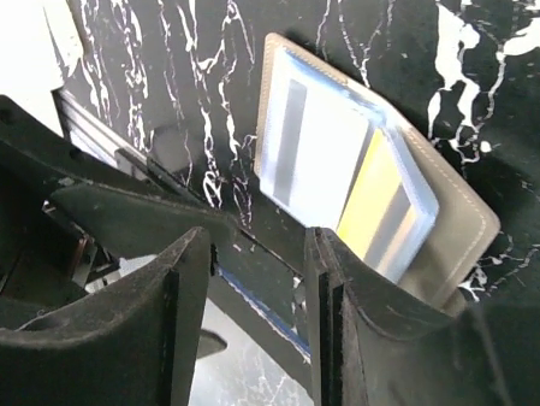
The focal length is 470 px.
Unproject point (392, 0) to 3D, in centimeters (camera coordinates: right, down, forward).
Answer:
(5.1, -8.4, 19.1)

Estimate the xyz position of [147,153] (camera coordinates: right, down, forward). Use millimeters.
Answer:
(-127, -51, 492)

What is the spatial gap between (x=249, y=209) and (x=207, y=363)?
1.079ft

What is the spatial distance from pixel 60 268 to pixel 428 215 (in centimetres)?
16.8

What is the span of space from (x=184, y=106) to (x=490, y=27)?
26.4cm

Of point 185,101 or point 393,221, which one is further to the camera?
point 185,101

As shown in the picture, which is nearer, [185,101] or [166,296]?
[166,296]

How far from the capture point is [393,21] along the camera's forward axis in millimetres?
195

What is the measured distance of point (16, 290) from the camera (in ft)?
0.66

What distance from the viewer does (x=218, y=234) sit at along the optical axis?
0.23 metres

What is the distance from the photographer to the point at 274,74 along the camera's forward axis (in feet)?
0.81

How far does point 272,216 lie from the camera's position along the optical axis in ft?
1.11

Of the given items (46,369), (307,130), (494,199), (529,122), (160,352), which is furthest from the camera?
(307,130)

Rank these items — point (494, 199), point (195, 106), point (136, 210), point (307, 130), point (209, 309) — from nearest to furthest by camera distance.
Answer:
point (494, 199) < point (136, 210) < point (307, 130) < point (195, 106) < point (209, 309)

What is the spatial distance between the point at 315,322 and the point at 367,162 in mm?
125

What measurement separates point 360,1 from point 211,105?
0.17m

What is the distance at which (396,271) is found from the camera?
0.640 ft

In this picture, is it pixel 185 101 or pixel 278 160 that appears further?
pixel 185 101

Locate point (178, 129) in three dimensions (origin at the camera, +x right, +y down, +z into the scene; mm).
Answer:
(-78, -63, 406)

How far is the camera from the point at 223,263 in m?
0.45

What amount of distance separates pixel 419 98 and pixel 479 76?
30 mm

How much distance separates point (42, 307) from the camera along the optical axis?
174 mm

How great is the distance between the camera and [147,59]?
1.324ft
